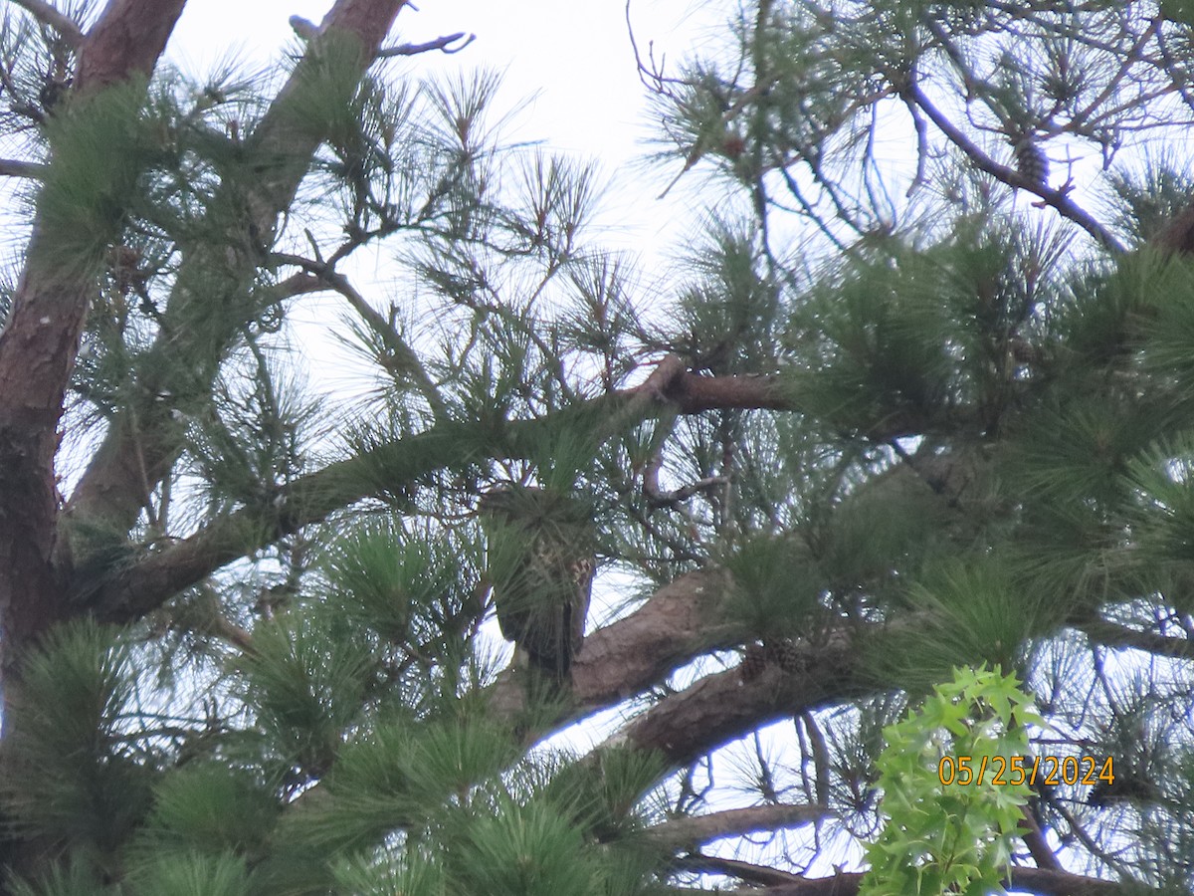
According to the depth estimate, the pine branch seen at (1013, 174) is 4.93 m from the camera.
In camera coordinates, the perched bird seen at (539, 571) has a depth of 4.54 m.
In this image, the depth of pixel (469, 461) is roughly 4.61 m.
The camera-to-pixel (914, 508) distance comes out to 4.76 m.
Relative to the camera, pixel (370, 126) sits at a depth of 4.89 m.
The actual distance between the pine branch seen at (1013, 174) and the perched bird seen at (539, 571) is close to 1.38 m.
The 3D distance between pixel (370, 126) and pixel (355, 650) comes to 1.19 m.
